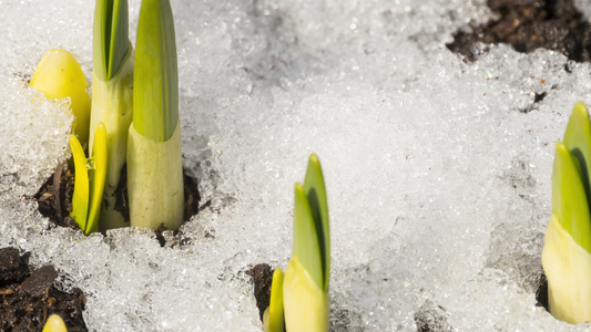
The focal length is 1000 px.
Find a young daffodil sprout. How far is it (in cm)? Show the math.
Position in the image: (89, 182)
Endpoints: (84, 234), (99, 123)
Apparent span = sqrt((99 - 84)^2 + (234 - 123)^2) = 112 px
Real span: about 4.1 cm
Distance = focal length * real span / apparent span = 1000 * 4.1 / 112 = 36.6 cm
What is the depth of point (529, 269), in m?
0.371
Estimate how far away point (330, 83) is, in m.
0.452
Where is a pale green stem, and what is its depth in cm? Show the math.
Position in the image: (116, 132)
Endpoints: (110, 227), (130, 43)
Apparent span = sqrt((130 - 110)^2 + (227 - 43)^2) = 185 px
Real span: about 6.8 cm
Distance = focal length * real span / apparent span = 1000 * 6.8 / 185 = 36.8 cm
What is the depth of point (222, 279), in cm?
36.4
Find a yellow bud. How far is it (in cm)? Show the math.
Position in the image: (64, 85)
Endpoints: (47, 52), (88, 139)
Apparent span = sqrt((88 - 47)^2 + (139 - 52)^2) = 96 px
Real span: about 3.7 cm
Distance = focal length * real span / apparent span = 1000 * 3.7 / 96 = 38.5 cm
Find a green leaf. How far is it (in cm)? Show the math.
Position in the image: (319, 213)
Endpoints: (312, 154), (327, 288)
Apparent span = sqrt((327 - 312)^2 + (288 - 154)^2) = 135 px
Real span: about 4.1 cm
Distance = focal length * real span / apparent span = 1000 * 4.1 / 135 = 30.4 cm
